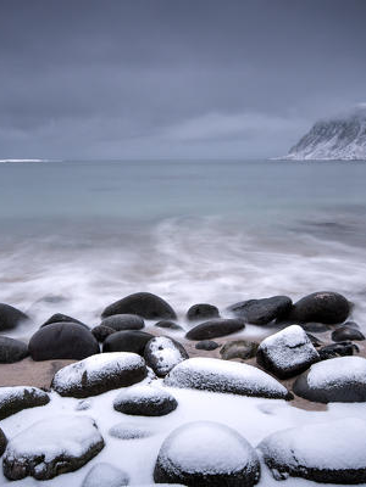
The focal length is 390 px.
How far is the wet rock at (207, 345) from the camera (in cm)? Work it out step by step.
Edge pixels: (195, 345), (219, 345)
True size ≈ 27.3 cm
Apparent size = 219 - 195 = 24 px
Distance from the camera = focal length * true size / apparent size = 390 * 27.3 / 24 = 443.6 cm
